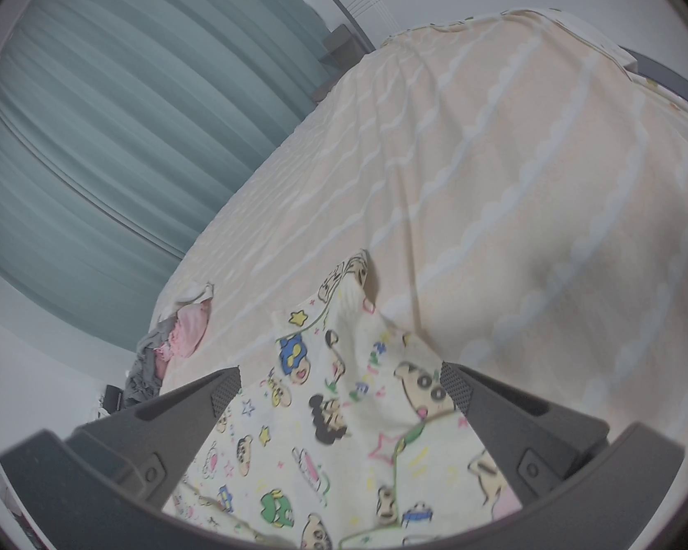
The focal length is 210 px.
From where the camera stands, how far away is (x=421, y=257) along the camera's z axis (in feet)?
0.647

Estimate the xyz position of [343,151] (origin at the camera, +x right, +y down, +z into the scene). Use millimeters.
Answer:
(1, -243, 381)

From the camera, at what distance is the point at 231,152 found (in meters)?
1.040

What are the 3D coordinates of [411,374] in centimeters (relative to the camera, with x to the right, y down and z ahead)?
(4.8, 7.0, 14.0)

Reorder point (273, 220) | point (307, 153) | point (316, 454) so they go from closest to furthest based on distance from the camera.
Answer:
point (316, 454) < point (273, 220) < point (307, 153)

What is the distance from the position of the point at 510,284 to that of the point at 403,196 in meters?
0.147

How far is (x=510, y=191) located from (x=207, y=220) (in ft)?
5.056

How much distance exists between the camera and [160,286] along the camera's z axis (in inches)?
54.22

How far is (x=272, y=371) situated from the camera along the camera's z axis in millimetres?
232

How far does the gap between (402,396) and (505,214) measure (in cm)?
16.8

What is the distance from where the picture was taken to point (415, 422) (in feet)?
0.409

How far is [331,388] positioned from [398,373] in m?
0.067

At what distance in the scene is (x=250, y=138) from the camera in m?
1.036

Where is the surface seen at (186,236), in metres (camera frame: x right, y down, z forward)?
(-1.088, -0.259, 1.238)

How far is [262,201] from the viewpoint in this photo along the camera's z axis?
594 millimetres

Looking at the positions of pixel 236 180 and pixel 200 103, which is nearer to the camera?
pixel 200 103

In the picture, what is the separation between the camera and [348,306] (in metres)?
0.177

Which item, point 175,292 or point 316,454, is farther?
point 175,292

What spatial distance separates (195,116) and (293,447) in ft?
4.710

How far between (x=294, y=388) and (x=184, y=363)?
1.425 feet

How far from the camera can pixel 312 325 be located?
225 millimetres

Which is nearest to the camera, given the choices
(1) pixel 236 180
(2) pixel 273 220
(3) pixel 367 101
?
(3) pixel 367 101

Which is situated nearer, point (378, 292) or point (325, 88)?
point (378, 292)
